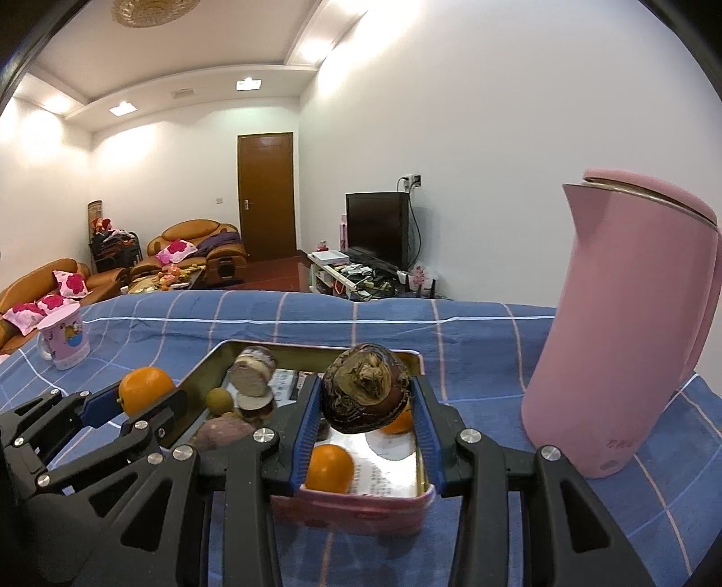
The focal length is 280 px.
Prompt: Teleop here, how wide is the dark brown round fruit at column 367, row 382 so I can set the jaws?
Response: Somewhere near 35 mm.

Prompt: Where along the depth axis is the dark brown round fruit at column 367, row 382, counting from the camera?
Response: Somewhere near 107 mm.

